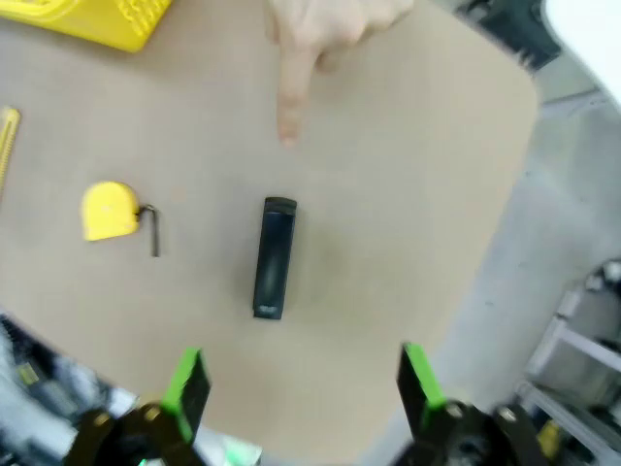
Q1. Under 20 inches from the camera, the spot at x=547, y=315?
A. No
B. Yes
A1. A. No

Q2. which is deeper the spot at x=305, y=447 or the spot at x=199, y=127
A. the spot at x=305, y=447
B. the spot at x=199, y=127
A2. A. the spot at x=305, y=447

Q3. Report the depth value at the spot at x=383, y=397.
A. 14 inches
B. 28 inches
C. 55 inches
D. 7 inches
A3. A. 14 inches

Q4. What distance separates the spot at x=263, y=125 from the camera?
A. 12 inches
B. 7 inches
A4. A. 12 inches

